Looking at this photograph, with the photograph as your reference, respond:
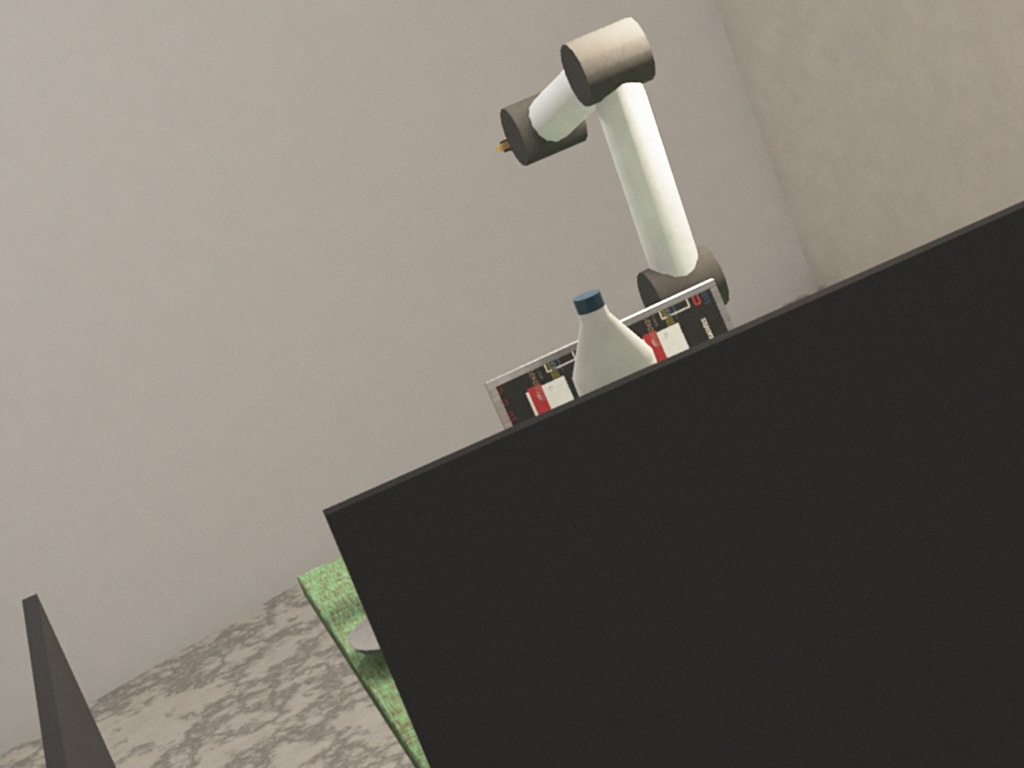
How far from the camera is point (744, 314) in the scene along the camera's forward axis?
6.25 meters

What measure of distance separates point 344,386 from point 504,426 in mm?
2966

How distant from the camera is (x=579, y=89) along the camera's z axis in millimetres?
2728

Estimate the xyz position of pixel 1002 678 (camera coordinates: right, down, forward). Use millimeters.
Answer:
(425, 255, 1966)

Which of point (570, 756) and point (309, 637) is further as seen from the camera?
point (309, 637)

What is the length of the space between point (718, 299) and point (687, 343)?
0.07 metres

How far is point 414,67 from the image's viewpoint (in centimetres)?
567.7

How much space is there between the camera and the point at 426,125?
18.689 feet

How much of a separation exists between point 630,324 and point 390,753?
1.79 metres

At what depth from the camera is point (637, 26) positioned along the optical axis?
2703mm

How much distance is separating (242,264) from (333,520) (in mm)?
3681

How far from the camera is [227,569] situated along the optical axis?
5.41 m

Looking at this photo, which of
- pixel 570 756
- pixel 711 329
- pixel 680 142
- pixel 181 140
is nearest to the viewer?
pixel 570 756

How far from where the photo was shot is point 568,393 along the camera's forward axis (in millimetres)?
2656

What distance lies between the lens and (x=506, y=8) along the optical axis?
5.82m

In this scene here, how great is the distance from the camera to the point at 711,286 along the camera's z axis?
270.5 cm

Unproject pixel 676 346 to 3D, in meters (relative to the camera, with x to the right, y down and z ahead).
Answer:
(0.195, -0.045, 2.691)

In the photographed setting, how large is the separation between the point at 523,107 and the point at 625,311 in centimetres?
312.5

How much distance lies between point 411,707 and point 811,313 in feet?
1.51

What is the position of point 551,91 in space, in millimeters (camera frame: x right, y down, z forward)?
(49, -365, 2832)

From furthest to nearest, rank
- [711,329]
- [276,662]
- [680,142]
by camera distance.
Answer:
[680,142] → [276,662] → [711,329]

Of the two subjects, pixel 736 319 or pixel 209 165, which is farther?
pixel 736 319

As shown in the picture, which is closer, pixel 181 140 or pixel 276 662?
pixel 276 662
